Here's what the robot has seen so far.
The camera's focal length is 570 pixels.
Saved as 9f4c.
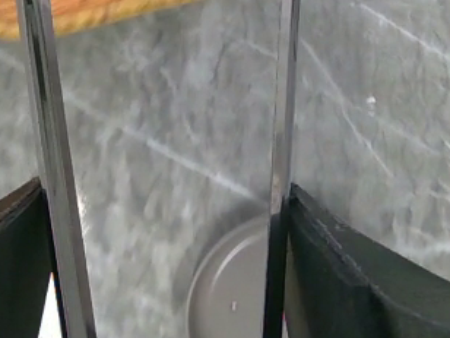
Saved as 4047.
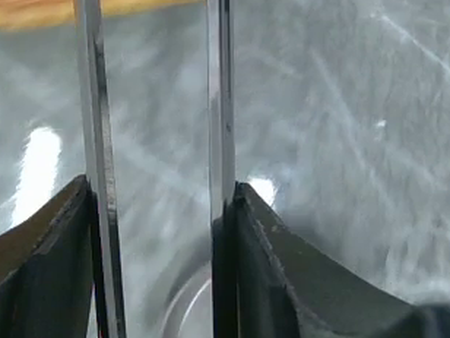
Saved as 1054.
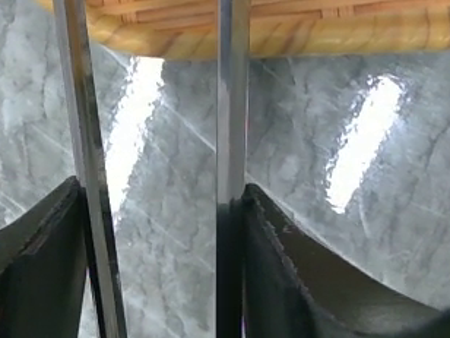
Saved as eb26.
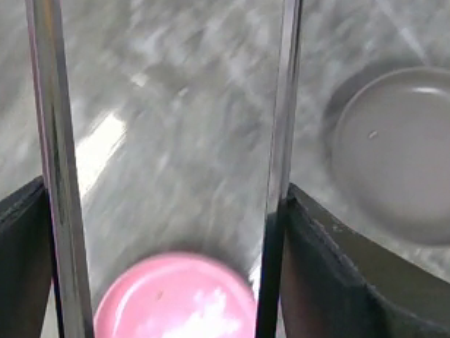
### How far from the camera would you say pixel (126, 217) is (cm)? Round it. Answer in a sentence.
Its depth is about 38cm.

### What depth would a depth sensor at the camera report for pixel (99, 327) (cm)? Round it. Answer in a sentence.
I'd say 37cm.

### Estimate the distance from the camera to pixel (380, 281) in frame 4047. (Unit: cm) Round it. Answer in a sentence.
Its depth is about 32cm.

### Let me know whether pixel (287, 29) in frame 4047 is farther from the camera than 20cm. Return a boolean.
True

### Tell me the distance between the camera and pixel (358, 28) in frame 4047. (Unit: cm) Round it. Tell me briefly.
About 29cm.

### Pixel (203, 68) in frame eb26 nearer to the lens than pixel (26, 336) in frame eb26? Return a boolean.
False

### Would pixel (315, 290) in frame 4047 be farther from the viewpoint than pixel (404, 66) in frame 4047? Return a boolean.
False

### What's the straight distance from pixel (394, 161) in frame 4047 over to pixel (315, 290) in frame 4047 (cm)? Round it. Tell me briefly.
Looks like 24cm.

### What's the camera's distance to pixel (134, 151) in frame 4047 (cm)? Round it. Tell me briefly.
Looks like 28cm.

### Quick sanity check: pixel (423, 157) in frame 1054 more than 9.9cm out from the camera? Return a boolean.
True

